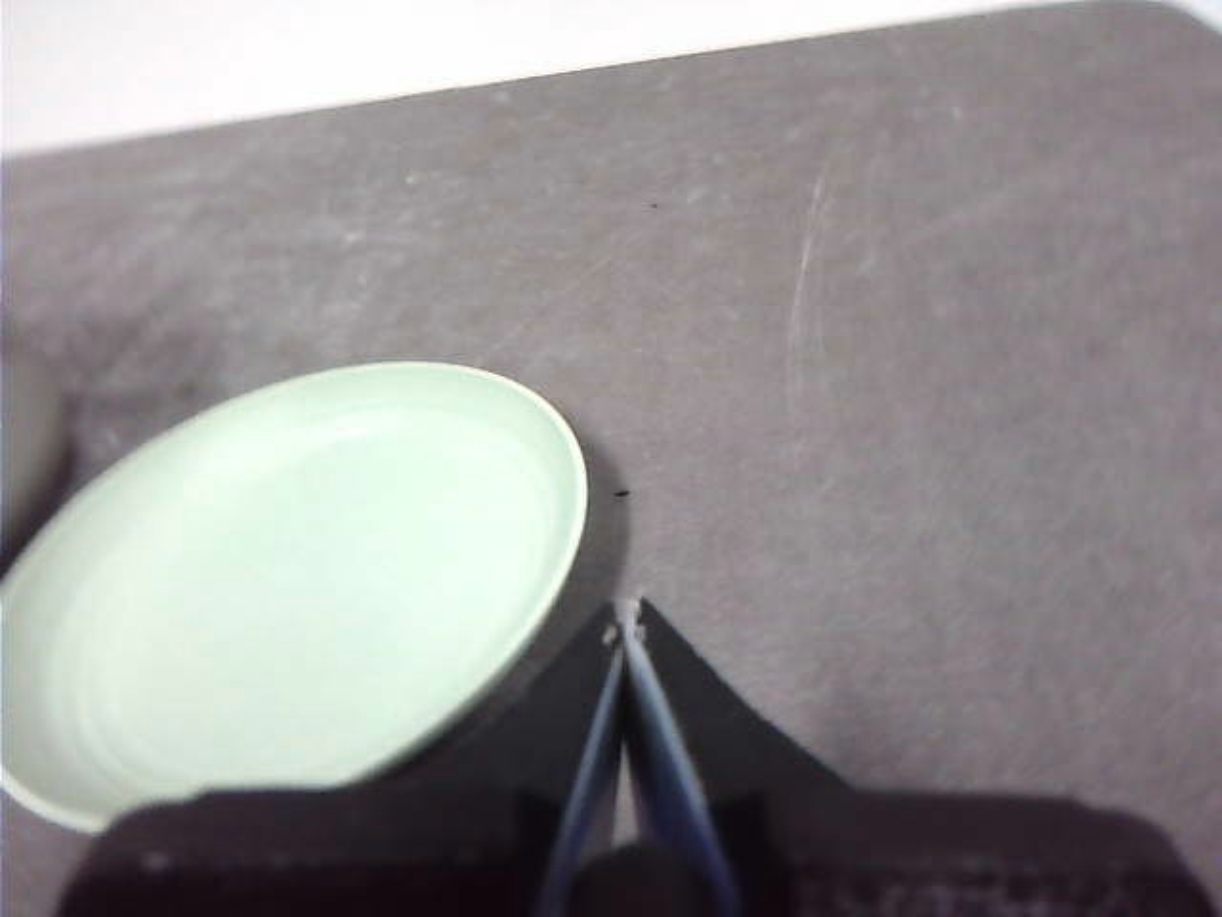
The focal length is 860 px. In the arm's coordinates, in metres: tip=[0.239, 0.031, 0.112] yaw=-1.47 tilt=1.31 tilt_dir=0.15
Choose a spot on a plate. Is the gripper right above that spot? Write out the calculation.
Plate: pixel (289, 572)
Going straight down, the gripper lands: below the picture
Gap right in the picture ~ -0.135 m
Gap up in the picture ~ 0.128 m
Picture right, in the arm's axes = (cos(yaw), sin(yaw)) = (cos(-1.47), sin(-1.47)) = (0.101, -0.995)
Picture up, in the arm's axes = (-sin(yaw), cos(yaw)) = (0.995, 0.101)
Move = gap right * picture right + gap up * picture up = -0.135 * (0.101, -0.995) + 0.128 * (0.995, 0.101) = (0.114, 0.147) m
New position = tip + move = (0.239, 0.031) + (0.114, 0.147) = (0.353, 0.178) m
Length of the move = sqrt(0.114**2 + 0.147**2) = 0.186 m
Lined up (within 0.02 m)? 0.186 >= 0.02, so no
